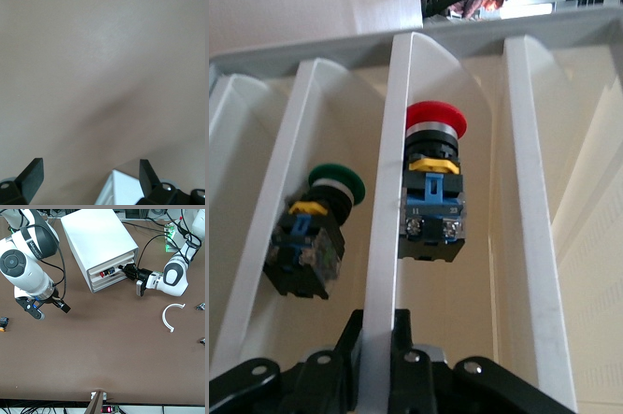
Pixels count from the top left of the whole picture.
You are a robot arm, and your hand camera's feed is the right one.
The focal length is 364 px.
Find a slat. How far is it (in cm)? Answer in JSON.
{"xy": [377, 354], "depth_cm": 13.0}
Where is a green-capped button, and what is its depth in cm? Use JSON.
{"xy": [313, 236], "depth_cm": 18.5}
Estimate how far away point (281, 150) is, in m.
0.205
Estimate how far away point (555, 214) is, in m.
0.359
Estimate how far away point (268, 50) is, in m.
0.250
